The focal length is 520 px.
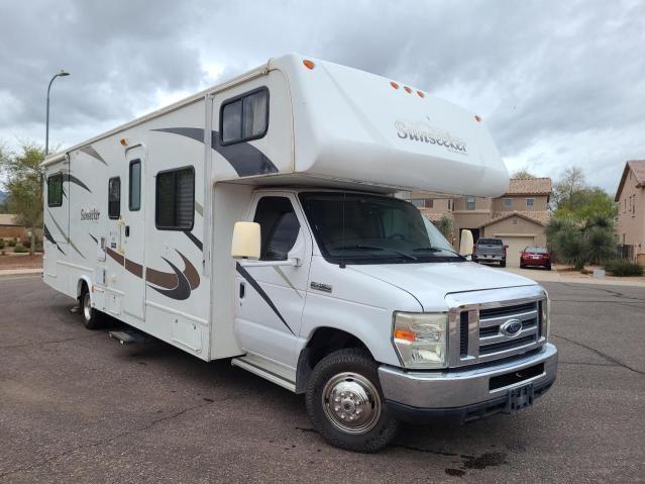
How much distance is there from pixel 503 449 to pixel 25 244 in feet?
140

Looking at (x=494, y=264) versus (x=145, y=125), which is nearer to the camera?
(x=145, y=125)

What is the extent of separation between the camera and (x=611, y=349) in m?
7.75

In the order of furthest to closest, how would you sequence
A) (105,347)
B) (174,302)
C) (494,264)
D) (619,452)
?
(494,264), (105,347), (174,302), (619,452)

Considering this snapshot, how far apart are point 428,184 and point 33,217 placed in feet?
81.5

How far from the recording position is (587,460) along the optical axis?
3.95m

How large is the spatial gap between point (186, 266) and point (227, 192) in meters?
0.95

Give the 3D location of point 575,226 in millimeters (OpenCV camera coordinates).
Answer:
(14556, -871, 29954)

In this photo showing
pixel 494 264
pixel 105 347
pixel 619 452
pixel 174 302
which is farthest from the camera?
pixel 494 264

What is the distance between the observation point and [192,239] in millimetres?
5322

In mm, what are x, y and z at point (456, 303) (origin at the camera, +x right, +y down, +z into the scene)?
(912, 418, 3544)

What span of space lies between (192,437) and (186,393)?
114 centimetres

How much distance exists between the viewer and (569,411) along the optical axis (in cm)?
500

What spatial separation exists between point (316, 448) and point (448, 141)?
9.95ft

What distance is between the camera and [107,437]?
4.17 metres

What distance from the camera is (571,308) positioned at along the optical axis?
12.0 m

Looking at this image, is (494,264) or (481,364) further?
(494,264)

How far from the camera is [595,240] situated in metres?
26.7

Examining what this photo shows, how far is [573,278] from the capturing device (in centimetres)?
2257

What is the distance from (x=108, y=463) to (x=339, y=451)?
1.67 metres

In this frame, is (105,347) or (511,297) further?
(105,347)

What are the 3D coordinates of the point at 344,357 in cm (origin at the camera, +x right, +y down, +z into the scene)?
(17, 87, 395)

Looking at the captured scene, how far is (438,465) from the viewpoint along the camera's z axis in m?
3.81
